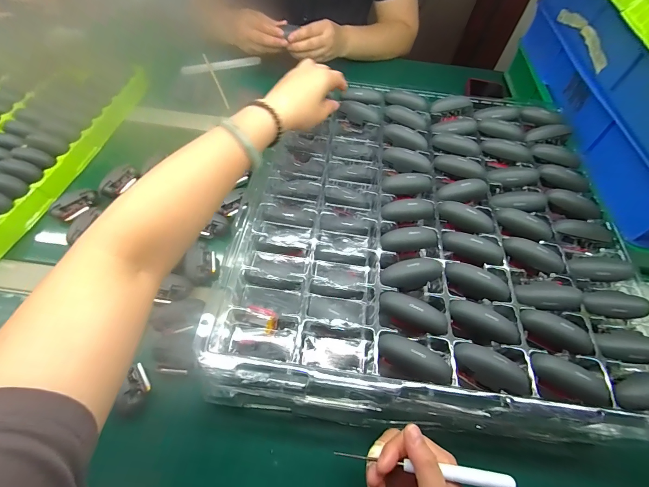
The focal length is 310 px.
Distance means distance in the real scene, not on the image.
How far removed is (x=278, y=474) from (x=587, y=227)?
1.531 ft

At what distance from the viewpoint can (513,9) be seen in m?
1.262

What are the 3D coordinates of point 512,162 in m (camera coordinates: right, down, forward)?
(0.269, -0.115, 0.444)

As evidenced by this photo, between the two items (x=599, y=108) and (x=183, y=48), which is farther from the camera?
(x=183, y=48)

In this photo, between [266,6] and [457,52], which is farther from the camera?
[457,52]

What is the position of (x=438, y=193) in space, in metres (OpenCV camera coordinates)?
(0.145, -0.064, 0.397)

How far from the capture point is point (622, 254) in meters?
0.363

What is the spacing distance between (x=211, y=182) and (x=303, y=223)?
0.135m

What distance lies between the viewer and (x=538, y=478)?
1.089 ft

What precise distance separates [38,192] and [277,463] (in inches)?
20.21

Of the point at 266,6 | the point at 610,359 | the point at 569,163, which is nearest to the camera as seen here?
the point at 610,359

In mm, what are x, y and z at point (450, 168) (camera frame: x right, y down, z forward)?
(169, -101, 416)

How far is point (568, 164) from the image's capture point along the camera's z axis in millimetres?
436

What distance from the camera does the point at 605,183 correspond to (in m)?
0.543

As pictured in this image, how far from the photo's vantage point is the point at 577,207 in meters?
0.387

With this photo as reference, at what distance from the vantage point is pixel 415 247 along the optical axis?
357 millimetres

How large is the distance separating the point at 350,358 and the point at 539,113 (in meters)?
0.465

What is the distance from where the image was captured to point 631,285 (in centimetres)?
34.8

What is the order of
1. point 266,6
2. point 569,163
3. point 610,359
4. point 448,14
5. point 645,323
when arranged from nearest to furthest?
point 610,359, point 645,323, point 569,163, point 266,6, point 448,14

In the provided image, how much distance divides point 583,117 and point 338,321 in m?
0.518

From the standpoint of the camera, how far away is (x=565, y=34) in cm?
53.6

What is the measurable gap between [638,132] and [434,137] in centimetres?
23.7

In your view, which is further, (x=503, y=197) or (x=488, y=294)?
(x=503, y=197)
